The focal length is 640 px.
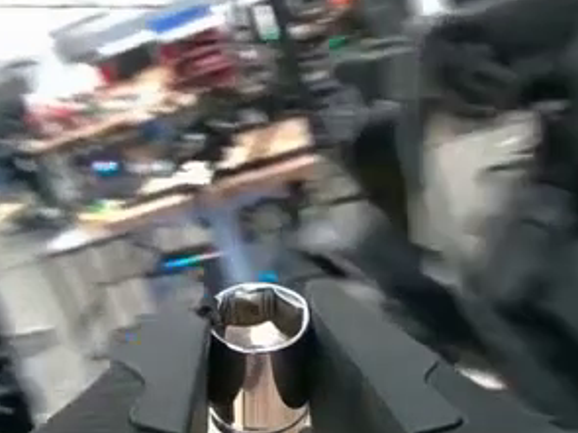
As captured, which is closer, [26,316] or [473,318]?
[473,318]

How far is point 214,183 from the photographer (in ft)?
7.127

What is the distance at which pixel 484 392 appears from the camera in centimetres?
7.1

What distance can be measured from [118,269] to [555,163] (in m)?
3.442

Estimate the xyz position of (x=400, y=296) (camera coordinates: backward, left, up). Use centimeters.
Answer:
(-24.2, -4.0, -2.9)

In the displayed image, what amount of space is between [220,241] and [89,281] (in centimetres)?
153.4

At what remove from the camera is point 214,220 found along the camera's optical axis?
2246 mm

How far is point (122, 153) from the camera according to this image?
4138 millimetres

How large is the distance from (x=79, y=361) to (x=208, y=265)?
1.218 metres

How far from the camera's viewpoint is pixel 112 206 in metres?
2.373

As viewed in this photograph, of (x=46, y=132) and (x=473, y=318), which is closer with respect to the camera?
(x=473, y=318)

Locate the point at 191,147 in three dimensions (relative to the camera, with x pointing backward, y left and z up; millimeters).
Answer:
(-2133, 338, 234)

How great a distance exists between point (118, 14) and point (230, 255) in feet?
8.525

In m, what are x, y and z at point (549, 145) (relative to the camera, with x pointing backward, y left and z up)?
(-0.276, -0.106, 0.029)

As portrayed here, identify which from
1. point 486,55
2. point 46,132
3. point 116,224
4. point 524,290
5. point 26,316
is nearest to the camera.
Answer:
point 524,290

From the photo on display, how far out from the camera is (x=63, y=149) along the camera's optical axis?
4.110 m

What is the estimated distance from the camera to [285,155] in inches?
86.14

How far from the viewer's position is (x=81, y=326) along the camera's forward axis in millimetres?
3509

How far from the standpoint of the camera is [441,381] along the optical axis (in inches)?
2.87

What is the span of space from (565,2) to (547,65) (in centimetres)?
4.5

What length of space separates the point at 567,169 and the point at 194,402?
237 millimetres

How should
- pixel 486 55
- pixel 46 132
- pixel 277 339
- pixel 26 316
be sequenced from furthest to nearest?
pixel 46 132 > pixel 26 316 > pixel 486 55 > pixel 277 339
